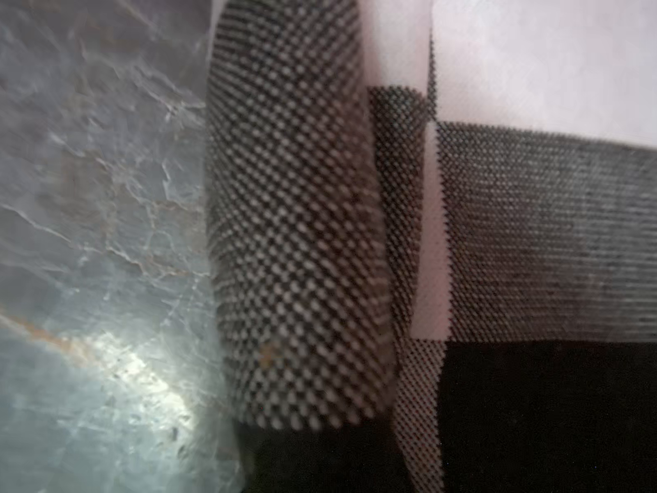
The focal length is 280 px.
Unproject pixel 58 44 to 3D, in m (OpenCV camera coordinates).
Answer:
(-0.098, -0.068, 0.096)

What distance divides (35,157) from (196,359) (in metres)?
0.086

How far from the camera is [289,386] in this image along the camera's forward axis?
0.173 feet

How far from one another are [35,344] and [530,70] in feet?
0.604

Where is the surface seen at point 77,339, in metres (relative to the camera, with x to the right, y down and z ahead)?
(-0.085, 0.029, 0.090)

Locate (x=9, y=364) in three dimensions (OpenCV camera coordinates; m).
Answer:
(-0.104, 0.036, 0.086)

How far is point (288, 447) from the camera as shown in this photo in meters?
0.052

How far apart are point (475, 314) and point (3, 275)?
15.7 cm

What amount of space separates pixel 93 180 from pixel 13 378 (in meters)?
0.065

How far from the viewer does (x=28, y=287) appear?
0.089m

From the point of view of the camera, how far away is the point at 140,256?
9.5cm

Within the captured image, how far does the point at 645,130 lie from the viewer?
0.322 feet

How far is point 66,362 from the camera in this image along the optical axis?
8.9cm

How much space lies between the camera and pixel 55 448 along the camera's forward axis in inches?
3.43

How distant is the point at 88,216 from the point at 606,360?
0.609ft

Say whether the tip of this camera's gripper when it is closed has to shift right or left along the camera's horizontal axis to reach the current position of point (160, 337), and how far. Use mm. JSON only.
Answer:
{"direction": "left", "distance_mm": 56}

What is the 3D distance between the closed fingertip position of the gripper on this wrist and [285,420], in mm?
48

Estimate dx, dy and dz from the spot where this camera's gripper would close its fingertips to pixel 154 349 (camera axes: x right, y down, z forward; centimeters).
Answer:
(-5.8, -1.7, -0.1)

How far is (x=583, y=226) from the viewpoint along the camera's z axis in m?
0.093

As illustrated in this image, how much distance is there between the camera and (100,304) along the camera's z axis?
9.2cm

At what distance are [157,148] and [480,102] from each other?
0.112 meters
